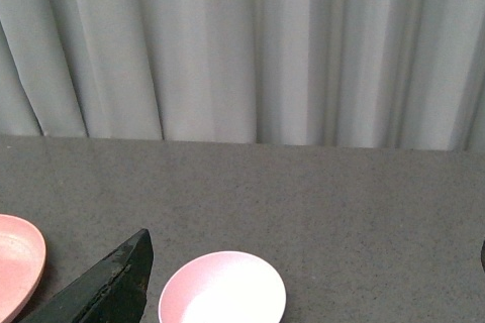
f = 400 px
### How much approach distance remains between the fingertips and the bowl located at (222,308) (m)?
0.21 metres

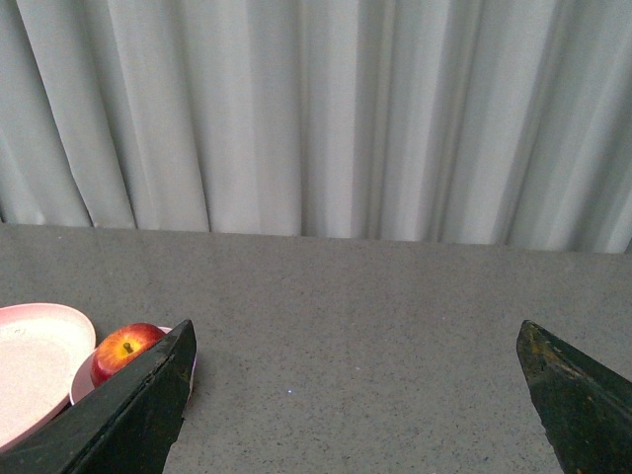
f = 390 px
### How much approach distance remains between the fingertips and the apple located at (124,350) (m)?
0.19 metres

